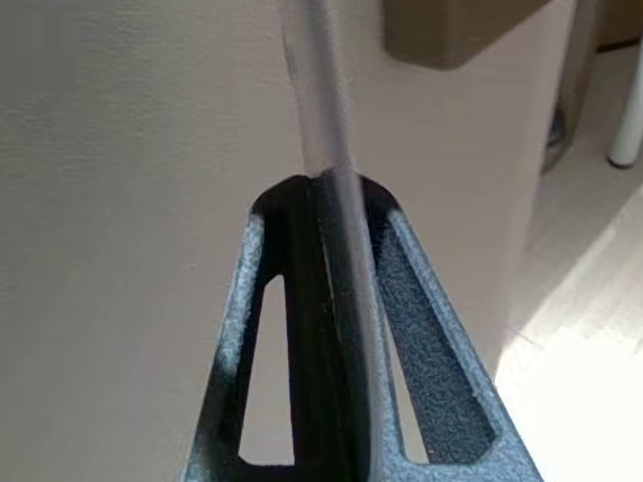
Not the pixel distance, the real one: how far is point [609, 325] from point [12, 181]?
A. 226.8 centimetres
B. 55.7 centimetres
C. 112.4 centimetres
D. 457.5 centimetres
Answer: C.
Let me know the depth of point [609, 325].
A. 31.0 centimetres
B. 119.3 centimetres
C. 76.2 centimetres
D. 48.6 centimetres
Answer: B.
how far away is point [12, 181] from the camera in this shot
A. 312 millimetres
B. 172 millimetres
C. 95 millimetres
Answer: B.
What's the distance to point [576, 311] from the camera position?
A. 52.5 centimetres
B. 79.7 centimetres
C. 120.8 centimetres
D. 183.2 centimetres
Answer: C.
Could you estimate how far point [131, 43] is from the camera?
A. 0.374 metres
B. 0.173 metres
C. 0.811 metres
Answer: B.
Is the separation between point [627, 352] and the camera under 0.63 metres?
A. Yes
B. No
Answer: B.
